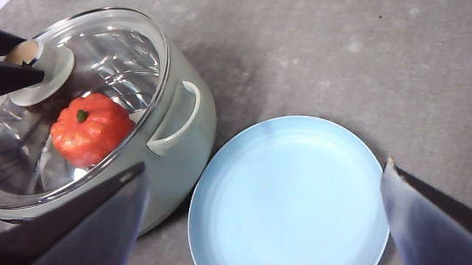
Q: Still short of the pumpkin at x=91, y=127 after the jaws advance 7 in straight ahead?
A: Yep
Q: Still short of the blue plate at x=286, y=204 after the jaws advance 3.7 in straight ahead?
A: Yep
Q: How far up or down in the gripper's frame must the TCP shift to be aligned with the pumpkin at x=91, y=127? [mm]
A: The up/down move of the end effector in its own frame that lines it up with the pumpkin at x=91, y=127 is 106 mm down.
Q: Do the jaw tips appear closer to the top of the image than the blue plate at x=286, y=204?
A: Yep.
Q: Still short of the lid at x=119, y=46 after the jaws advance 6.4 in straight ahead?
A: Yep
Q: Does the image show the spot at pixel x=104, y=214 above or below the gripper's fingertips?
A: In the image, the spot at pixel x=104, y=214 is below the gripper's fingertips.
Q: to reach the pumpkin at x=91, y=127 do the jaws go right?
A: Nope
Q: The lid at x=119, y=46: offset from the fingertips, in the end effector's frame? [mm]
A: Using the gripper's own axes, the move from the fingertips to the lid at x=119, y=46 is 176 mm left, 46 mm down and 355 mm forward.
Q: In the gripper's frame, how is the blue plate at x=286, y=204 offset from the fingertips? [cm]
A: Move the gripper 2.3 cm right, 17.8 cm down and 22.2 cm forward.
